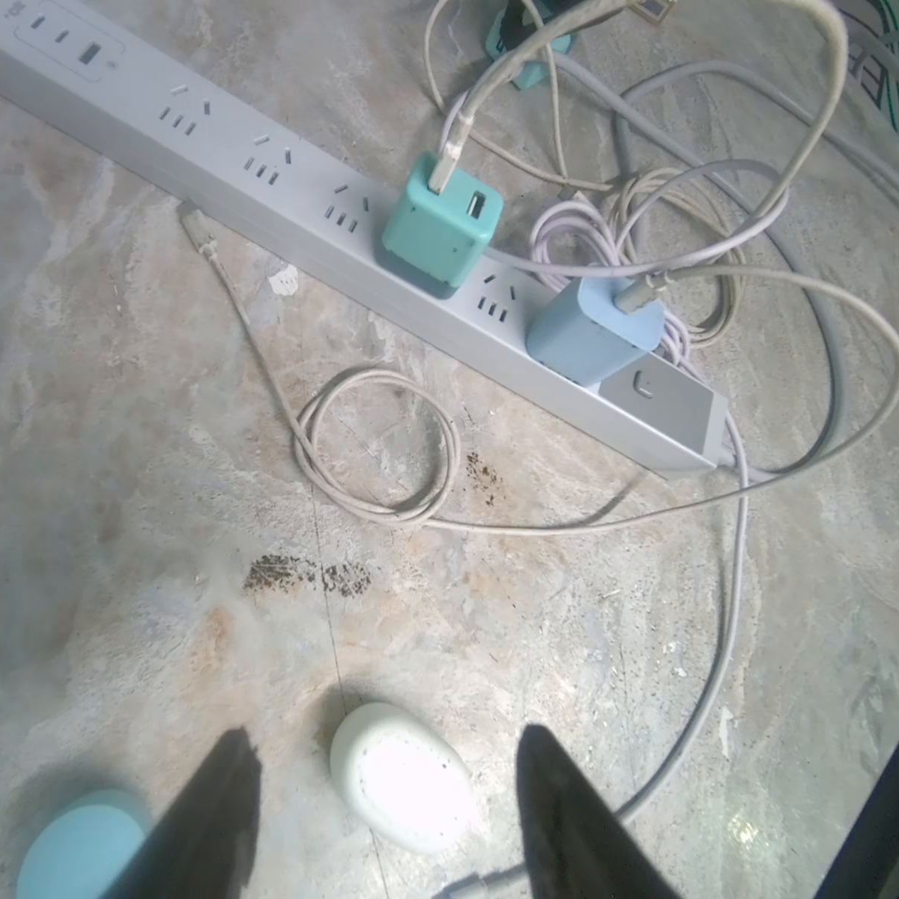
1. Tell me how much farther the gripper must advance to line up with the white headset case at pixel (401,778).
~0.058 m
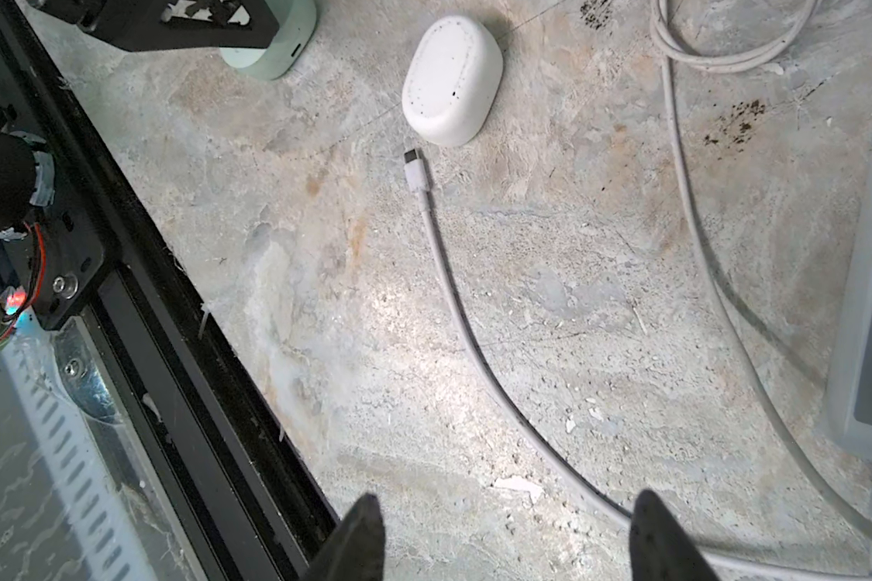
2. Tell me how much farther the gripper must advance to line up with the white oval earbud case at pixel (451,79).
~0.185 m
